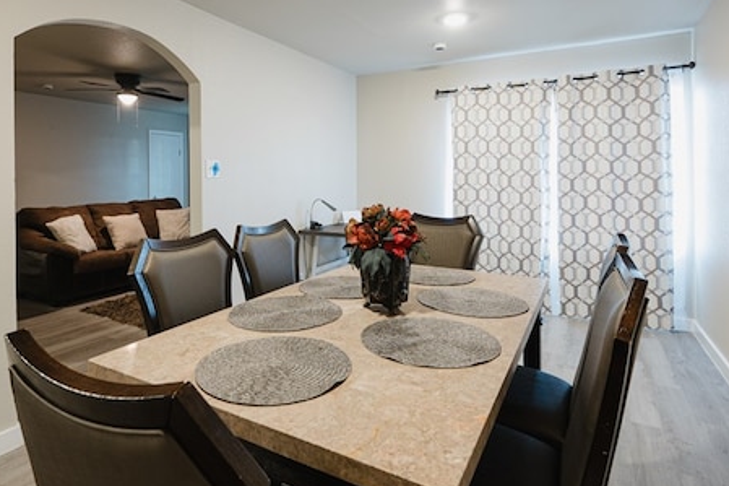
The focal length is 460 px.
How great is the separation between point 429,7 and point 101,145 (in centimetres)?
525

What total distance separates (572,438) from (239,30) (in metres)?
3.27

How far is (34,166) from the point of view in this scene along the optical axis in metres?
5.32

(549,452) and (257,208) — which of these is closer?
(549,452)

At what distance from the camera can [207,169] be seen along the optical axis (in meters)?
3.04

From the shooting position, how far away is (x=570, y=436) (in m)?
1.21

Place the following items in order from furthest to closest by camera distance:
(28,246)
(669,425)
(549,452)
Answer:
(28,246) > (669,425) > (549,452)

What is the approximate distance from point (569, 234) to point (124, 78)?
4681 millimetres

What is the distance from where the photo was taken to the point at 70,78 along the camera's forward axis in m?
4.69

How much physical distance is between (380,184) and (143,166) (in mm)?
4079

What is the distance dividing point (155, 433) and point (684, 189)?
14.5 ft

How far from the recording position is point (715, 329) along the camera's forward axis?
3375 millimetres

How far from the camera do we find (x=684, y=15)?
3397 millimetres

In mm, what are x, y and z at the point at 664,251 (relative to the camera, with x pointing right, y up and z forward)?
(2358, -48, 3917)

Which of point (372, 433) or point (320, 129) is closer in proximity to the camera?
point (372, 433)

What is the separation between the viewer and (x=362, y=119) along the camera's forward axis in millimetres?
5038

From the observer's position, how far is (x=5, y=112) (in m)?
1.96

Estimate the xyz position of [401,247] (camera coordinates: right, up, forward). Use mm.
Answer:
(120, -12, 1581)

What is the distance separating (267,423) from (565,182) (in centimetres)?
389

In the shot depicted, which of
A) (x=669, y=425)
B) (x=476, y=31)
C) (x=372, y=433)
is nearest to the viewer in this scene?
(x=372, y=433)

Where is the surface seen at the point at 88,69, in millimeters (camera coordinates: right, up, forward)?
(-2820, 1776, 4339)

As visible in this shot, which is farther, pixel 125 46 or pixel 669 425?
pixel 125 46

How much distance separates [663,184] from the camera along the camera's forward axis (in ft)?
12.7
